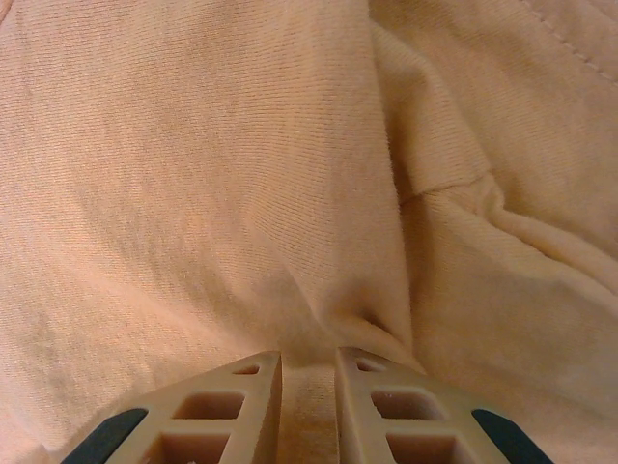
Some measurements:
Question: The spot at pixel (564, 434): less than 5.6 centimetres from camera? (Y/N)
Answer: N

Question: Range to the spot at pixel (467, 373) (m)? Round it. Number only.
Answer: 0.09

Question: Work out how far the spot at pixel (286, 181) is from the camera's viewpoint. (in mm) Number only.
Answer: 81

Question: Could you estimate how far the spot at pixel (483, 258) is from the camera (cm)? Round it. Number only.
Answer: 8

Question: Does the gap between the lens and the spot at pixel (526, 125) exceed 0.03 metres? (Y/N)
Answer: Y

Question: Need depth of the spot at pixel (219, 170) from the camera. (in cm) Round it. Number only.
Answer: 9

